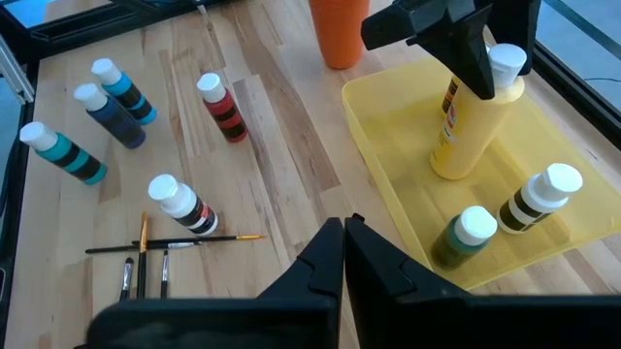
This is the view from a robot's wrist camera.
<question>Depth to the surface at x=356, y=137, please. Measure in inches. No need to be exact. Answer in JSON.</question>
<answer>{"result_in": 15}</answer>
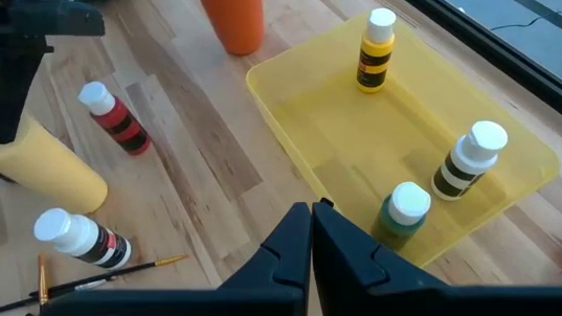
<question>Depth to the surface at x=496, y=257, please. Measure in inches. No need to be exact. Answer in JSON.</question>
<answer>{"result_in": 12}</answer>
